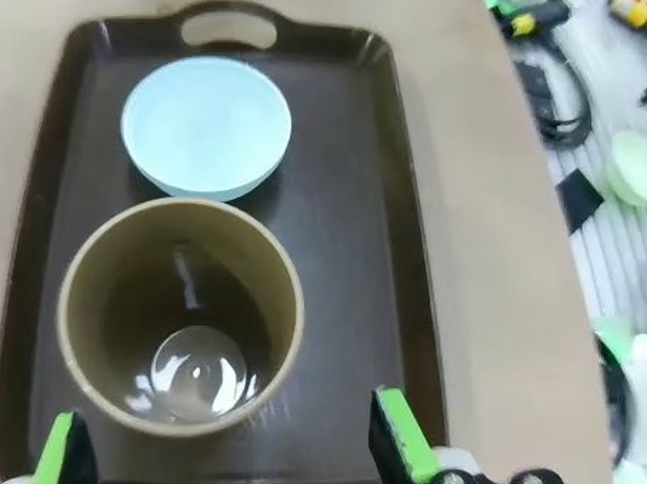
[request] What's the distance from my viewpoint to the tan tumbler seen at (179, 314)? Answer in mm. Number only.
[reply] 308
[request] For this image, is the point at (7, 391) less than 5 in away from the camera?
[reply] no
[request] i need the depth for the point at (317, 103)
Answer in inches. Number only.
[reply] 16.8
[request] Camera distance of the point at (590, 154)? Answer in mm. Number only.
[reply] 678
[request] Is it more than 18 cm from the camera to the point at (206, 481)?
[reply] yes
